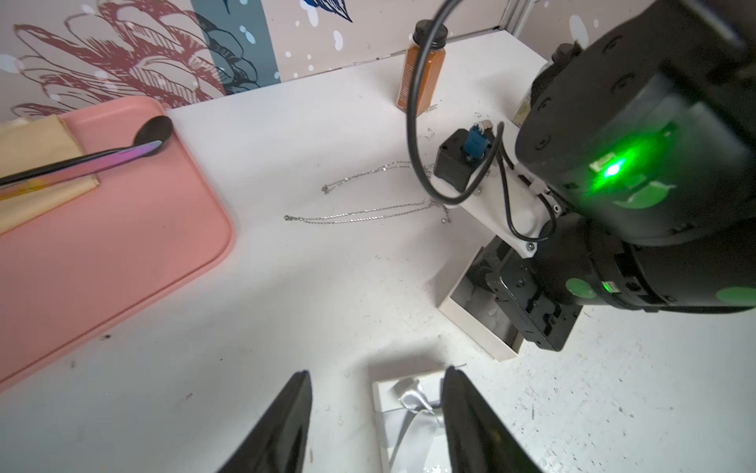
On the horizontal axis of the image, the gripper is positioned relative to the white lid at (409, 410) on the left.
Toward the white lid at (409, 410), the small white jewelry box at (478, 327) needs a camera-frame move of 71 mm left, 34 mm down and 59 mm back.
